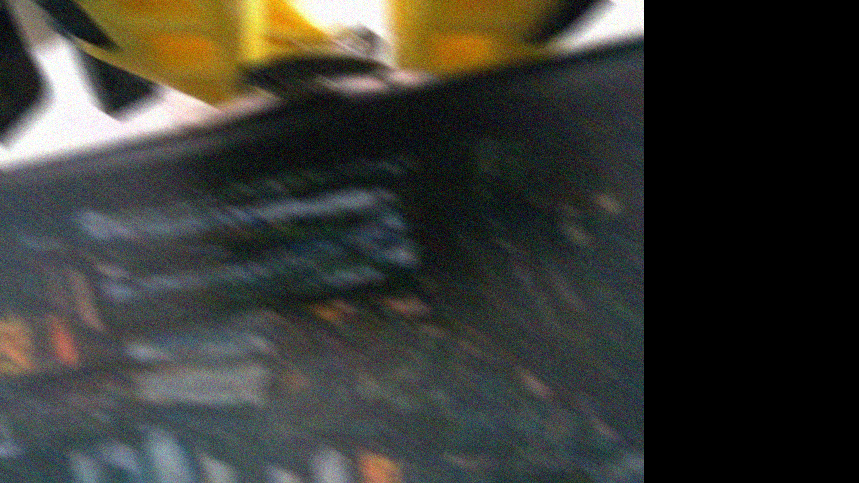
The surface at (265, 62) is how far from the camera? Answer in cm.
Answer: 8.3
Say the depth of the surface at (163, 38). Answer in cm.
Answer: 6.9
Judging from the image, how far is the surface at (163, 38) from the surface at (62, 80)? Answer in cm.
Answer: 37.9
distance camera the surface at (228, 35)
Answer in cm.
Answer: 6.1
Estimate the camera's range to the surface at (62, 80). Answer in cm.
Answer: 36.0
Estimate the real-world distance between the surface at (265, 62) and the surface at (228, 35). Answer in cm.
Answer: 2.4
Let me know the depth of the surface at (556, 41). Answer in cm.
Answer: 6.2
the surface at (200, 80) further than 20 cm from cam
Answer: No.
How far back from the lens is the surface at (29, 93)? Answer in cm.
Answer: 12.1
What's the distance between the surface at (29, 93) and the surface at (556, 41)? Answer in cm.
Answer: 14.2
